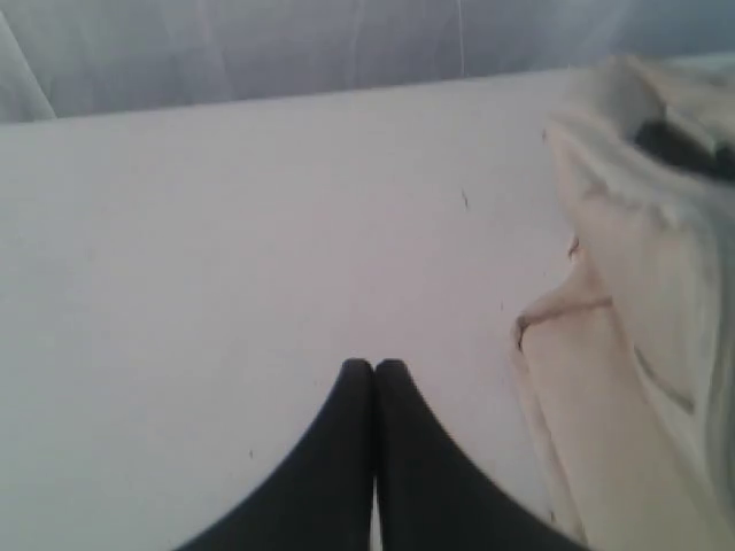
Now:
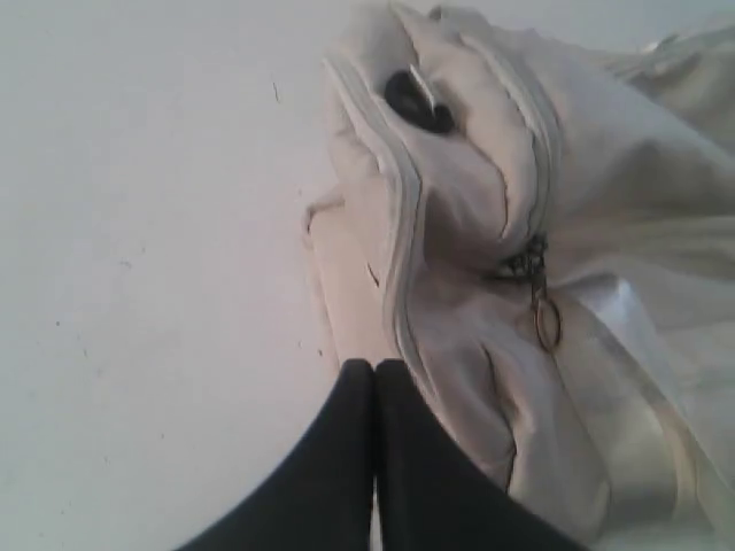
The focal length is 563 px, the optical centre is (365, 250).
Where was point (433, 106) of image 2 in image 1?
[713, 150]
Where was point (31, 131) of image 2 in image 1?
[235, 250]
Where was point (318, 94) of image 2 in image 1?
[511, 201]
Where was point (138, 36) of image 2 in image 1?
[330, 164]
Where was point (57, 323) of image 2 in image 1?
[249, 440]
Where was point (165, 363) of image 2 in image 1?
hidden
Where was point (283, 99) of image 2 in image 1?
[473, 208]
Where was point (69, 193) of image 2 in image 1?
[266, 306]
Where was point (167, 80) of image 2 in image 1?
[357, 200]
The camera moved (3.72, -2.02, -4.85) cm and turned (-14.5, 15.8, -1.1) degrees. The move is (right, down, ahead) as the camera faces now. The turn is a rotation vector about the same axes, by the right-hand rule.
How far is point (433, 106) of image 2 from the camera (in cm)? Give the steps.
Same point in image 1: (713, 150)
Lens distortion: small
Corrected for the turn = (713, 150) rotated by (14.5, -15.8, 1.1) degrees = (545, 20)
Disparity in x = 545 - 433 = 112 px
Pixels from centre = 545 - 365 = 180 px
Depth = (focal length × move right - pixels from centre × move ahead) / disparity = (563 × 3.72 - 180 × (-4.85)) / 112 = (2094.36 - (-873)) / 112 = 2967.36 / 112 = 26.5 cm
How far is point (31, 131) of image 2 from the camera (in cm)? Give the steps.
Same point in image 1: (235, 250)
Lens distortion: small
Corrected for the turn = (235, 250) rotated by (14.5, -15.8, 1.1) degrees = (48, 90)
Disparity in y = 90 - 131 = -41 px
Pixels from centre = 90 - 250 = -160 px
Depth = (focal length × move down - pixels from centre × move ahead) / disparity = (563 × (-2.02) - (-160) × (-4.85)) / (-41) = (-1137.26 - 776) / (-41) = -1913.26 / (-41) = 46.7 cm
